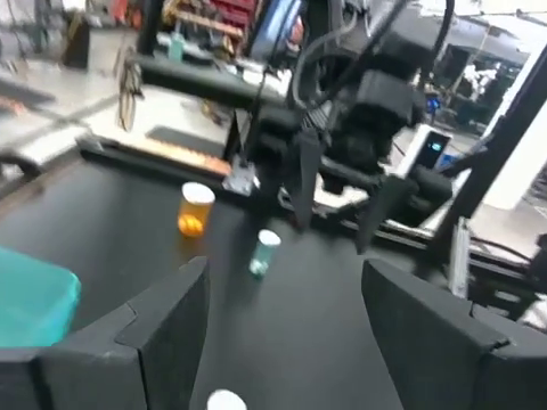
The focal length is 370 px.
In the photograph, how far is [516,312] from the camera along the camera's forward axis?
807 mm

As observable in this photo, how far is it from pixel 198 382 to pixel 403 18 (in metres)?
0.399

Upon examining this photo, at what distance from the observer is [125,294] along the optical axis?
0.442m

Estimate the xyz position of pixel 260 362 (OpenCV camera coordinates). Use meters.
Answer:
(-0.016, 0.180, 0.418)

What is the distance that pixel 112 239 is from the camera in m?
0.524

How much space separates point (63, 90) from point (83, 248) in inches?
145.09

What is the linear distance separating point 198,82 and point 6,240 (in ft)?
2.162

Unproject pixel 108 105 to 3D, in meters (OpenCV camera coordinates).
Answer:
(-1.623, -0.981, 3.546)

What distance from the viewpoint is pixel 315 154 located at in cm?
32.7

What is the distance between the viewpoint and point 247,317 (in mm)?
473

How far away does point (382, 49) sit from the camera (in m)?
0.326

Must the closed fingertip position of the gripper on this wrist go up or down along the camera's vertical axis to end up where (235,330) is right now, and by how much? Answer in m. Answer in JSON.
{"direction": "down", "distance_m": 0.134}

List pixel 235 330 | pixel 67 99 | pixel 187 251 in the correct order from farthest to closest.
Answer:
pixel 67 99, pixel 187 251, pixel 235 330

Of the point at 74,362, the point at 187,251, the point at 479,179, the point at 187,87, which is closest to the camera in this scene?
the point at 74,362

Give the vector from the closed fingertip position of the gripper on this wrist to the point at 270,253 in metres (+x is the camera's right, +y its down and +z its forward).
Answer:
(-0.010, 0.052, 0.440)

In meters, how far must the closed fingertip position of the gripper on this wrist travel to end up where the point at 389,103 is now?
0.241

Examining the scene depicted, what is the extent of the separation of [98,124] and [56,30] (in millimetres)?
1838

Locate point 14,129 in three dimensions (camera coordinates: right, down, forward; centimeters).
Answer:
(-187.3, -54.8, 255.2)

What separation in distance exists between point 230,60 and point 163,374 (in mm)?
1244

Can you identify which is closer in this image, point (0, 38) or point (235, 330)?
point (235, 330)

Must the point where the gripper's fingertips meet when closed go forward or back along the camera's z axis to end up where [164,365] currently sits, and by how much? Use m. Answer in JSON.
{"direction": "back", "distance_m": 0.042}

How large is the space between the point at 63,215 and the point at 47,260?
4.19 inches

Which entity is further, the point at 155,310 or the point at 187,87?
the point at 187,87

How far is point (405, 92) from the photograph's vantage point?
31.6 centimetres

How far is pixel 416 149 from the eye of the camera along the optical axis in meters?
1.988

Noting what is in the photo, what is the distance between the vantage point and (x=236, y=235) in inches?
24.97

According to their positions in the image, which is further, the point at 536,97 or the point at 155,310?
the point at 536,97
